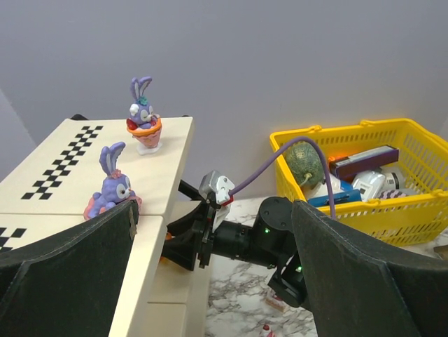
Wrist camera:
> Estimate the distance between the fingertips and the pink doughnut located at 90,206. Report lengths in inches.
8.4 in from the fingertips.
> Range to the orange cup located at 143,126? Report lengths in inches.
Looks like 15.2 in.
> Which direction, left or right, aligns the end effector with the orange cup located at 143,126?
Left, as far as I can tell.
